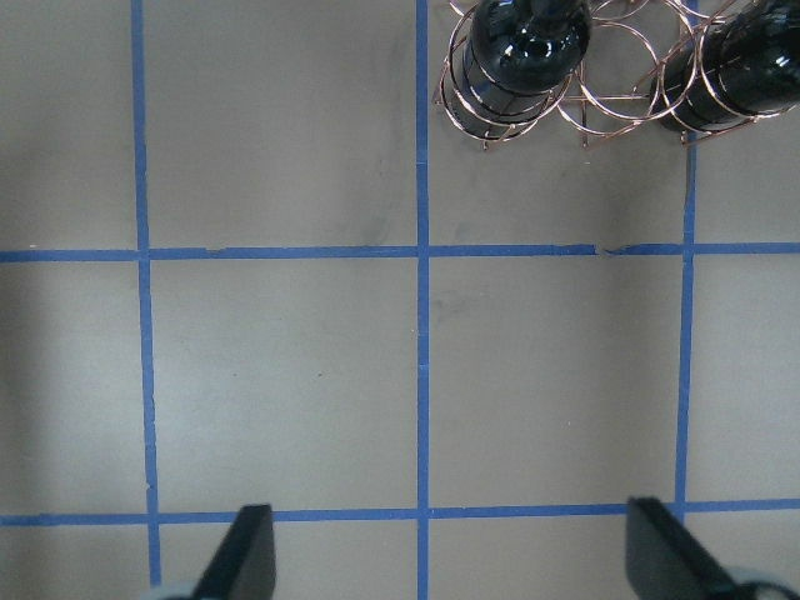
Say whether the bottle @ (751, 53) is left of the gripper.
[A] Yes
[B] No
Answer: [B]
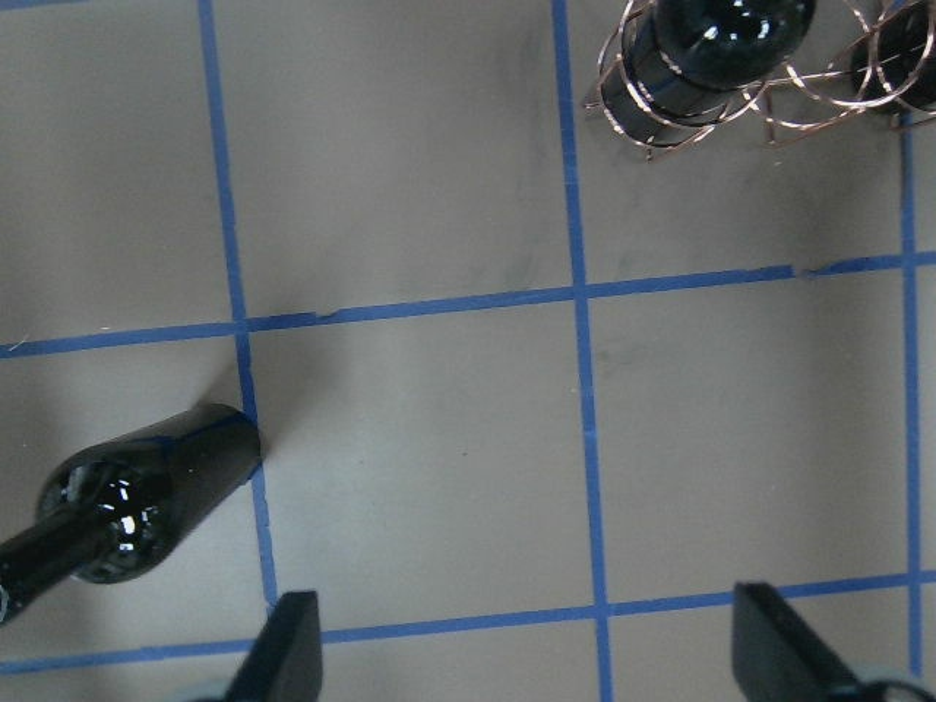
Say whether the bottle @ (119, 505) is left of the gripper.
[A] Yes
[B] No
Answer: [A]
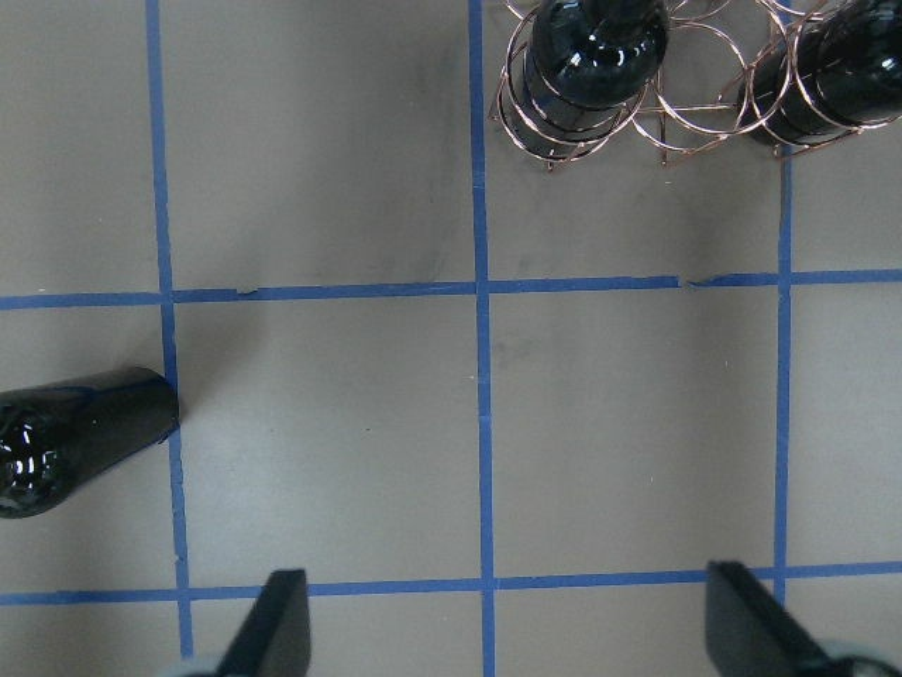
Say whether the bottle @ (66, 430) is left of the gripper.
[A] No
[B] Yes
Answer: [B]
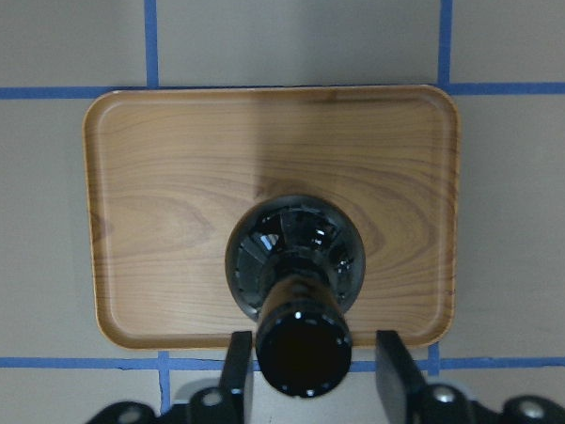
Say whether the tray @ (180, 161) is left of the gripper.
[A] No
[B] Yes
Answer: [B]
